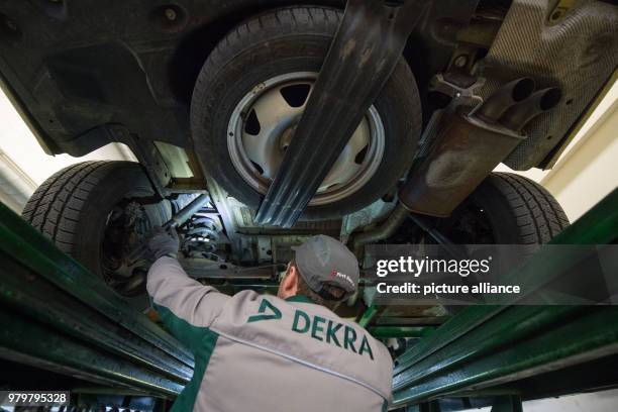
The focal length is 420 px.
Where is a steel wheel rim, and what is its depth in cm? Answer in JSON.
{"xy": [278, 134], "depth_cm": 124.3}
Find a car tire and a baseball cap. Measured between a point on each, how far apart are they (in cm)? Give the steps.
Car tire: pixel (280, 59), depth ≈ 103.9 cm
Baseball cap: pixel (327, 264), depth ≈ 111.1 cm
Gap across the image ≈ 53.4 cm
Depth gap = 111.1 − 103.9 = 7.2 cm
Straight-line distance = √(gap across the image² + depth gap²) = √(53.4² + 7.2²) = 53.9 cm
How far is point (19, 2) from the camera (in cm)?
102.7
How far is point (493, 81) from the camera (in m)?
1.160
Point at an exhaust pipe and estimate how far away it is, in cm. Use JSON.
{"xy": [472, 146], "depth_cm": 123.9}
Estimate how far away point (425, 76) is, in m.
1.203
